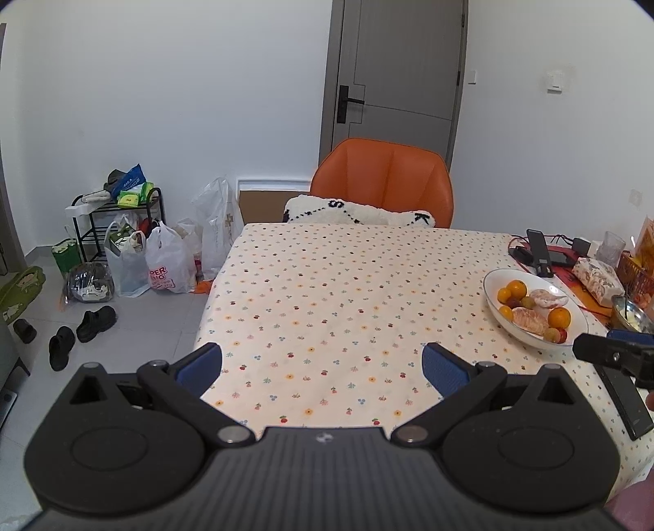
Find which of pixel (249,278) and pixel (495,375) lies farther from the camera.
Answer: Of pixel (249,278) and pixel (495,375), the one sitting further away is pixel (249,278).
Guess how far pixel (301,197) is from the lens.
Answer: From where the picture was taken, pixel (301,197) is about 972 mm away.
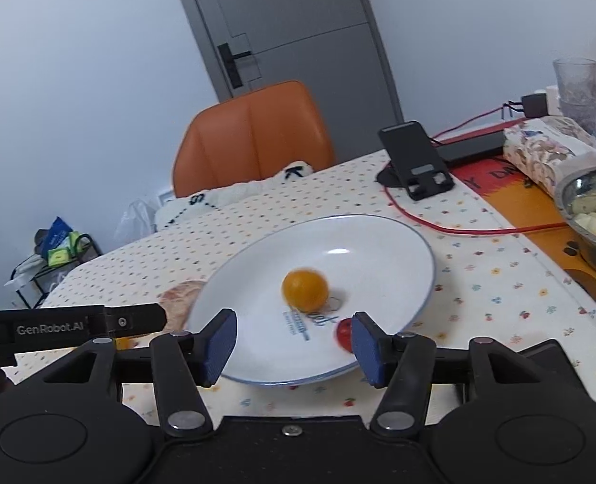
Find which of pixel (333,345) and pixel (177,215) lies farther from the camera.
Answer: Of pixel (333,345) and pixel (177,215), the one sitting further away is pixel (177,215).
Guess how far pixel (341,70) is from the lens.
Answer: From where the picture was taken, pixel (341,70) is about 1656 mm away.
